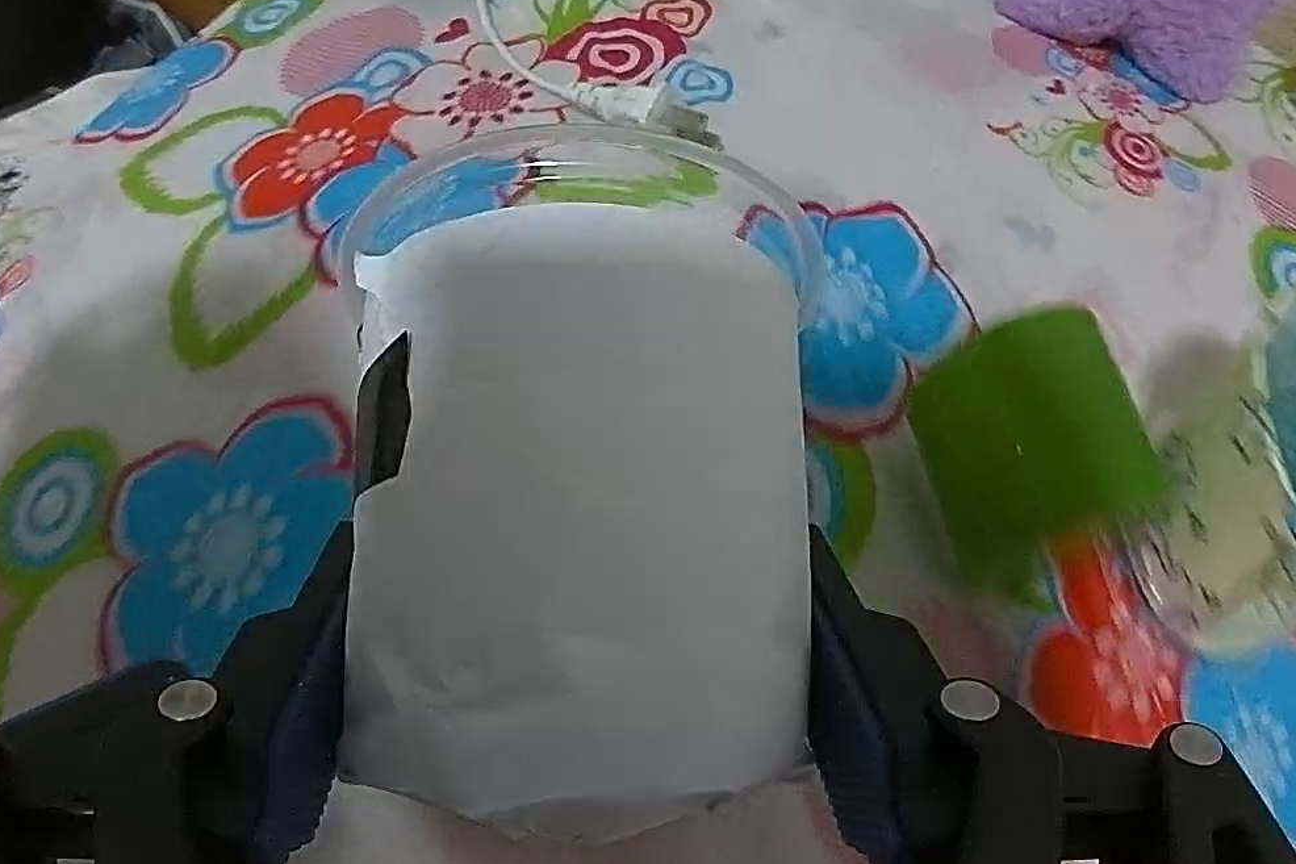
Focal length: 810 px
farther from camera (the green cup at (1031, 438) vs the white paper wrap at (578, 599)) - the green cup
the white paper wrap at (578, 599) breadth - 6 cm
